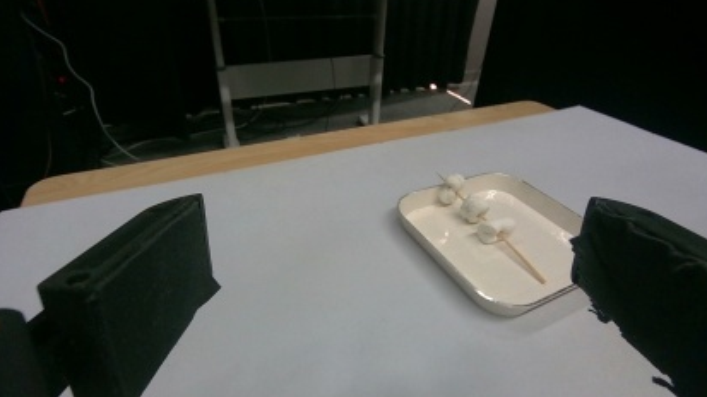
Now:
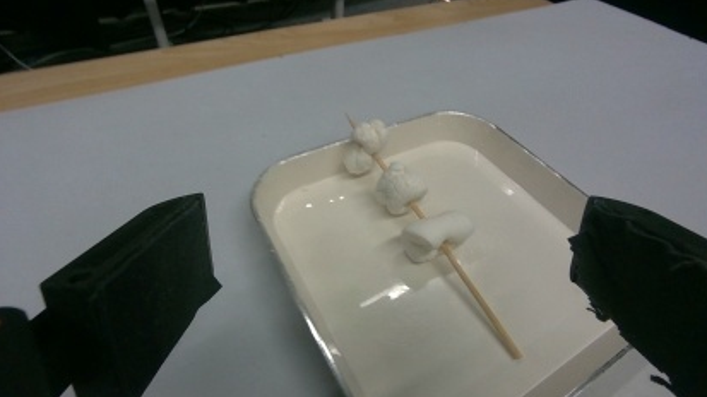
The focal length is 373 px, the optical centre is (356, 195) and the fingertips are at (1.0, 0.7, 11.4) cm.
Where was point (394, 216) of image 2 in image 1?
[471, 223]
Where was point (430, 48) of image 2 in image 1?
[474, 138]
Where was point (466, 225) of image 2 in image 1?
[512, 223]
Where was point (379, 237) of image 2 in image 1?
[464, 232]
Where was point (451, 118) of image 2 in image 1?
[497, 177]
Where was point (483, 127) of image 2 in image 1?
[515, 181]
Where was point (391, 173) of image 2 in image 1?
[470, 199]
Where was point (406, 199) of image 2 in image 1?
[478, 212]
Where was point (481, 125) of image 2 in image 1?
[515, 180]
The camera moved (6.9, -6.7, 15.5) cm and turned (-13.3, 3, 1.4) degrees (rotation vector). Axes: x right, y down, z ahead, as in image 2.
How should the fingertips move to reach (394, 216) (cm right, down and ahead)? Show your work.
Match in image 1: (471, 223)
Lens distortion: small
Without the rotation = (471, 223) rotated by (13.3, -3, -1.4) degrees = (451, 134)
Shift in y = 134 − 216 = -82 px
Pixels from centre = 134 − 195 = -61 px
Depth = (focal length × move down − pixels from centre × move ahead) / shift = (373 × (-6.7) − (-61) × 15.5) / (-82) = (-2499.1 − (-945.5)) / (-82) = -1553.6 / (-82) = 18.9 cm
Right of the camera = (x − centre x) × depth / focal length = (394 − 356) × 18.9 / 373 = 1.9 cm
Down from the camera = (y − centre y) × depth / focal length = (216 − 195) × 18.9 / 373 = 1.1 cm
From the fingertips = (right, down, depth) − fingertips = (1.9, 1.1, 18.9) − (1.0, 0.7, 11.4) = (0.9, 0.4, 7.5) cm
Between the fingers? no
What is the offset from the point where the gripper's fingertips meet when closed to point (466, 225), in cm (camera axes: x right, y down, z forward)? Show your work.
Match in image 1: (512, 223)
Lens distortion: small
Without the rotation = (512, 223) rotated by (13.3, -3, -1.4) degrees = (491, 133)
Shift in y = 133 − 225 = -92 px
Pixels from centre = 133 − 195 = -62 px
Depth = (focal length × move down − pixels from centre × move ahead) / shift = (373 × (-6.7) − (-62) × 15.5) / (-92) = (-2499.1 − (-961)) / (-92) = -1538.1 / (-92) = 16.7 cm
Right of the camera = (x − centre x) × depth / focal length = (466 − 356) × 16.7 / 373 = 4.9 cm
Down from the camera = (y − centre y) × depth / focal length = (225 − 195) × 16.7 / 373 = 1.3 cm
From the fingertips = (right, down, depth) − fingertips = (4.9, 1.3, 16.7) − (1.0, 0.7, 11.4) = (3.9, 0.6, 5.3) cm
Between the fingers? no
